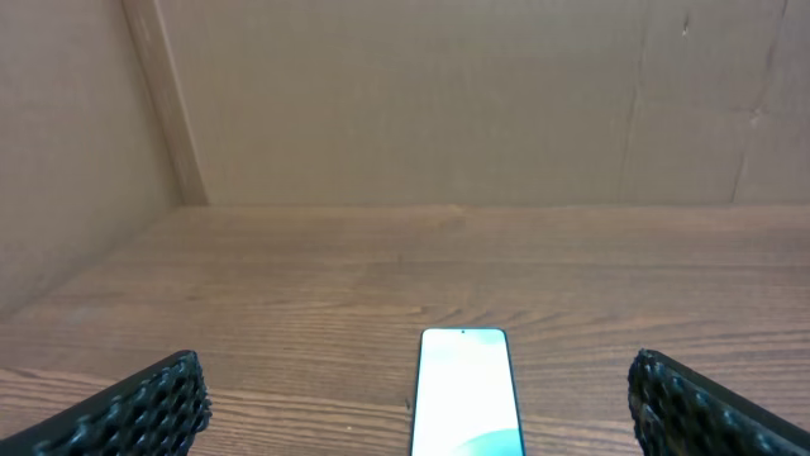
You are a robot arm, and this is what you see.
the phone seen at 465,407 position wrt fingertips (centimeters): 4.3 right, 17.4 down and 13.9 forward
